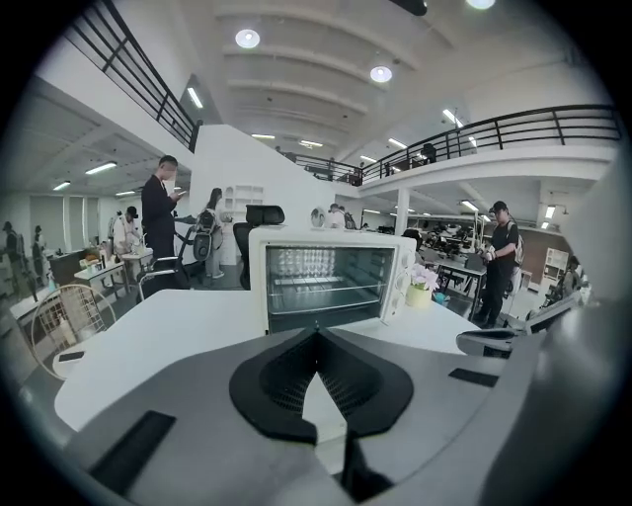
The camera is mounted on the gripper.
1. Camera-wise, the spot at (192,274) or the spot at (282,180), which is closer?
spot at (192,274)
2. What depth does the camera see the spot at (331,115) at (metres)? Round it. Just the number.
5.0
3. The spot at (266,281) or the spot at (430,203), farther from camera?
spot at (430,203)
